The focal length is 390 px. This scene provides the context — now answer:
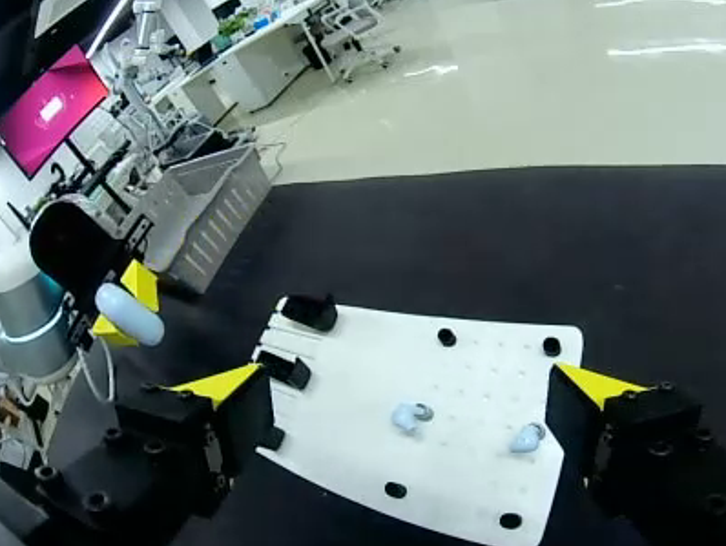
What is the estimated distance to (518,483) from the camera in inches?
7.95

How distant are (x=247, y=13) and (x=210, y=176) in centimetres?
452.3

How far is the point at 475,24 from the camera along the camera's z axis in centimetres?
279.8

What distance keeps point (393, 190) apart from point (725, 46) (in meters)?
2.503

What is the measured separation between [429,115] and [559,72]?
0.825 metres

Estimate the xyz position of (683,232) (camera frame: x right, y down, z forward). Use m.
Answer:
(0.255, -0.027, 0.231)

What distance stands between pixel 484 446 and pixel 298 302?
0.210 meters

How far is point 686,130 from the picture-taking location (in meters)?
1.100

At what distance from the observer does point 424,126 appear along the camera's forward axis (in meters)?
2.064

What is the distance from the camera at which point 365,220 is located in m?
0.437

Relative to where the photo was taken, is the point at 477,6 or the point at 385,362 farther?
the point at 477,6

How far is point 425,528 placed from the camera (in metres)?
0.214

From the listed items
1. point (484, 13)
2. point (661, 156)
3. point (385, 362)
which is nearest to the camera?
point (385, 362)

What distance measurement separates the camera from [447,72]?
2.373 meters

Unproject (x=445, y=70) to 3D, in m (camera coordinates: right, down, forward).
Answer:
(0.556, -1.433, 2.422)

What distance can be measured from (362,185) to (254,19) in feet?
14.942

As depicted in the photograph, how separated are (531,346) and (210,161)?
24.18 inches

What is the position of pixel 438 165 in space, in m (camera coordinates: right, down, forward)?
(0.358, -0.516, 1.778)

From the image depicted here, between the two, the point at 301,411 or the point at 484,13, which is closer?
the point at 301,411

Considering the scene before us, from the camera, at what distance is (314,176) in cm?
228.7

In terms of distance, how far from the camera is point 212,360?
418mm

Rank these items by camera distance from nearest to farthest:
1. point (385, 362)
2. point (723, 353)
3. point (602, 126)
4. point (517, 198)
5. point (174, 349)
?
1. point (723, 353)
2. point (385, 362)
3. point (517, 198)
4. point (174, 349)
5. point (602, 126)

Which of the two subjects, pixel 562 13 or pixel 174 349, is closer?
pixel 174 349
